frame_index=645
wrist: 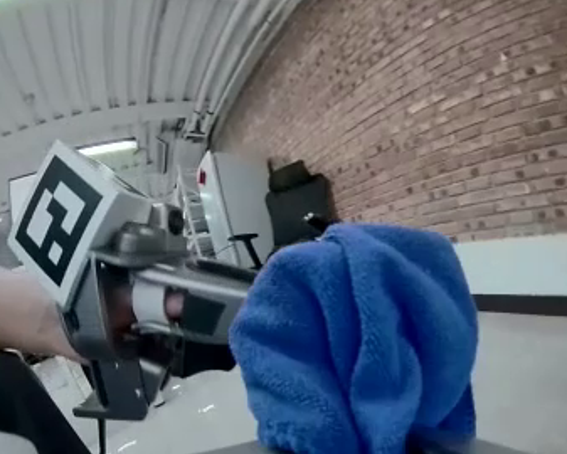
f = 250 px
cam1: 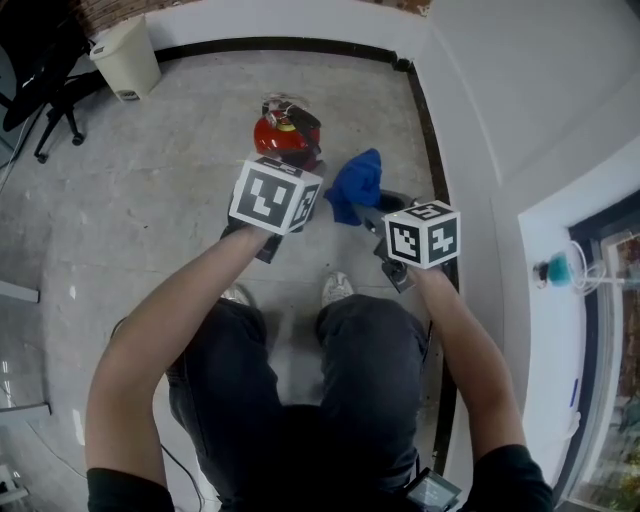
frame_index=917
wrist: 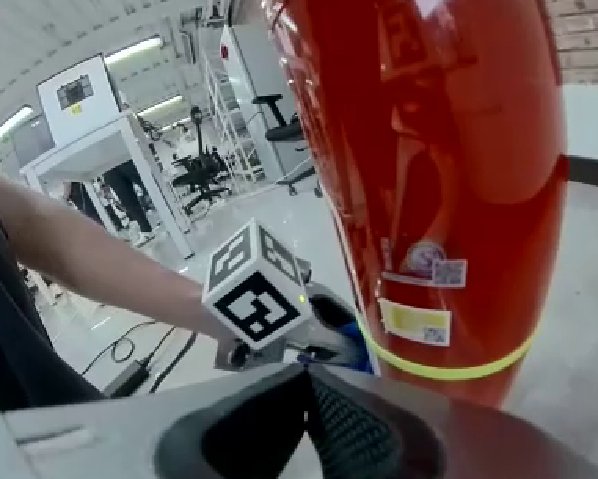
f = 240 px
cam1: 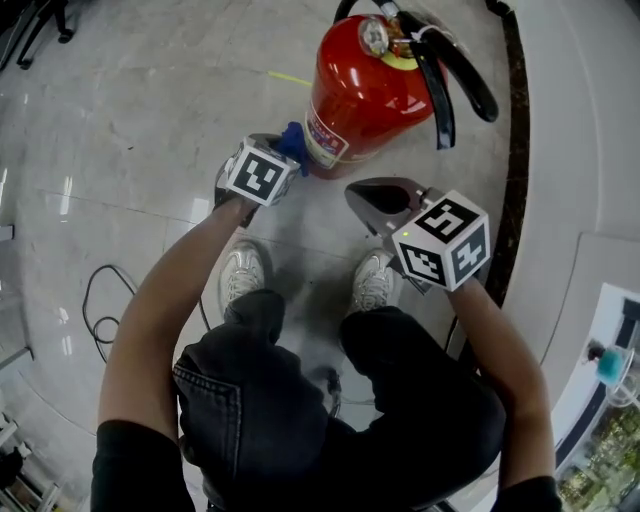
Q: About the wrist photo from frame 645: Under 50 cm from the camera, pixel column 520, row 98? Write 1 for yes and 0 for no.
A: 0
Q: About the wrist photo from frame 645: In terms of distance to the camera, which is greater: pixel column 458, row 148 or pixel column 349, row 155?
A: pixel column 349, row 155
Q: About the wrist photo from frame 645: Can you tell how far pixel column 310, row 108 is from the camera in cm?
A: roughly 201 cm
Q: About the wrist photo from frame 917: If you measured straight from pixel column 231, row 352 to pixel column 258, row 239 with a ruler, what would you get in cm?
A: roughly 14 cm
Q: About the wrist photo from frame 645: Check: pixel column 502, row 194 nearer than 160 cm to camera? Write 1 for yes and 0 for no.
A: 1
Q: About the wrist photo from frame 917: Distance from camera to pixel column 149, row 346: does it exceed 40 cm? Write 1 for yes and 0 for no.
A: 1
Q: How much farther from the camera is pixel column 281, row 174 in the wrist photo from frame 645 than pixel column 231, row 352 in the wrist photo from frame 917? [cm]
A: 182 cm
